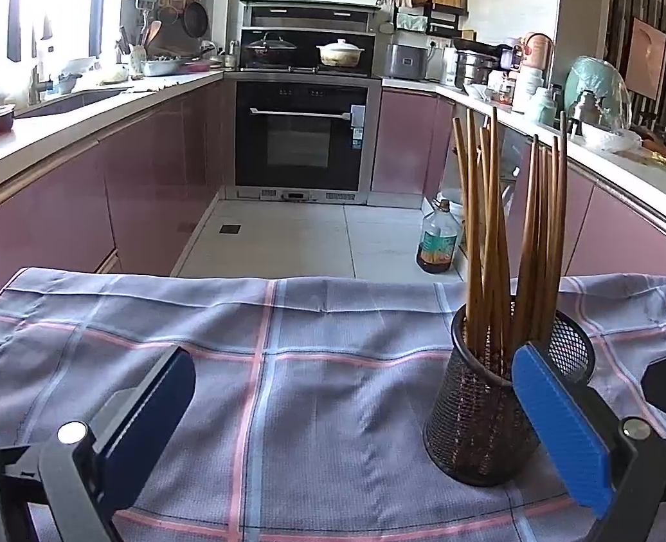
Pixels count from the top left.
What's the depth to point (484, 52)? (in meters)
1.71 metres.

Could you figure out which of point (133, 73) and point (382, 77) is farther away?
Point (382, 77).

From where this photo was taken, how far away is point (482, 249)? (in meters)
0.22 metres.

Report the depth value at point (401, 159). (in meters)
2.32 metres.

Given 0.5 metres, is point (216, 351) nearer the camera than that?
Yes.

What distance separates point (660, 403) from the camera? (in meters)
0.10 metres.

